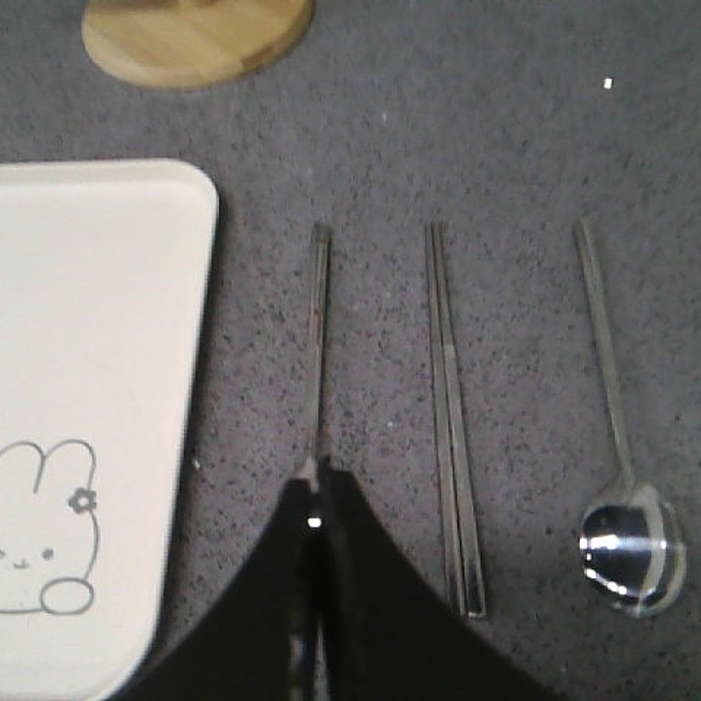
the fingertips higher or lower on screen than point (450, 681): Higher.
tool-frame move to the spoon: 0.117 m right, 0.097 m down and 0.124 m forward.
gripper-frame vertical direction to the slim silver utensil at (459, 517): Down.
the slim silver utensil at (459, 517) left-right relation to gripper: Right.
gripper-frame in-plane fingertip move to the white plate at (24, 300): 0.143 m left and 0.037 m down.
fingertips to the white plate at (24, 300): 0.279 m.
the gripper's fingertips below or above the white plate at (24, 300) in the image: Below.
